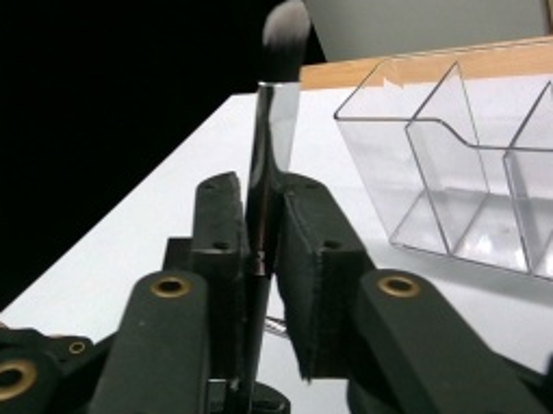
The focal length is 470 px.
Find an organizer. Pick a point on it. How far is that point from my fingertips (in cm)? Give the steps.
Where the fingertips would meet: pixel (255, 211), depth ~ 11.2 cm
Organizer: pixel (497, 189), depth ~ 21.5 cm
Forward = object depth - fingertip depth = 21.5 - 11.2 = 10.3 cm
Right of the fingertips ~ 11.9 cm
Down from the fingertips ~ -0.4 cm
Straight-line distance = sqrt(forward**2 + right**2 + down**2) = sqrt(10.3**2 + 11.9**2 + (-0.4)**2) = 15.7 cm
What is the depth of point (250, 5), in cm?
150.8
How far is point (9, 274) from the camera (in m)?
1.275
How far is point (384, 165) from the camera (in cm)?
25.5
